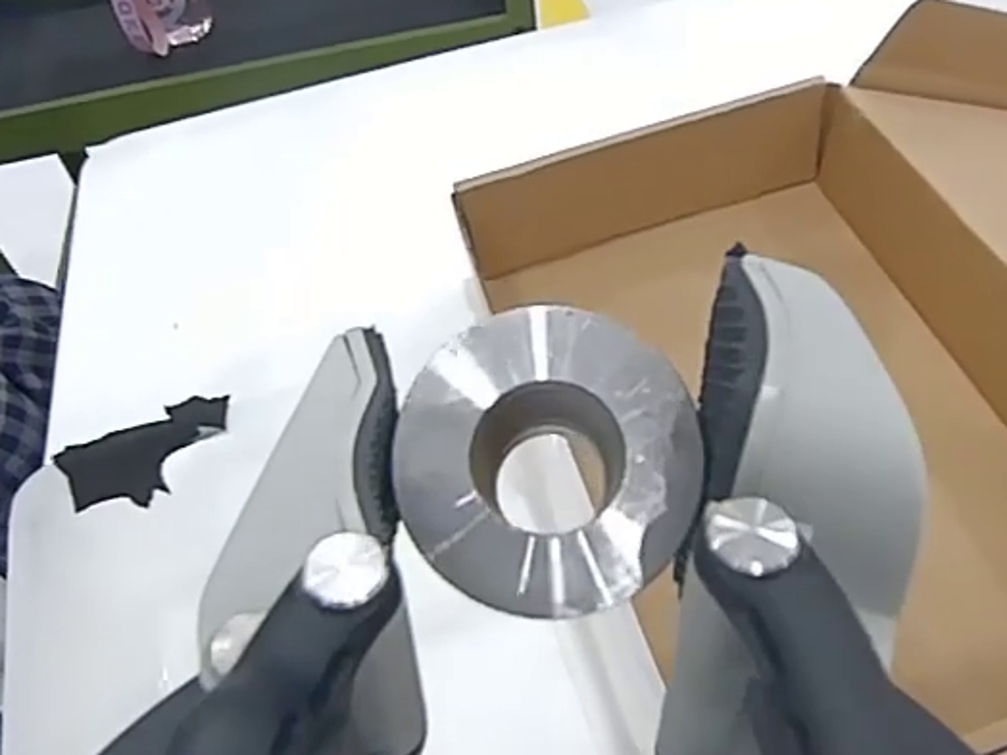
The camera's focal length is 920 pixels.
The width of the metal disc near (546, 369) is 4 centimetres.
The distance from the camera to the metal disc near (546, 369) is 11 centimetres.
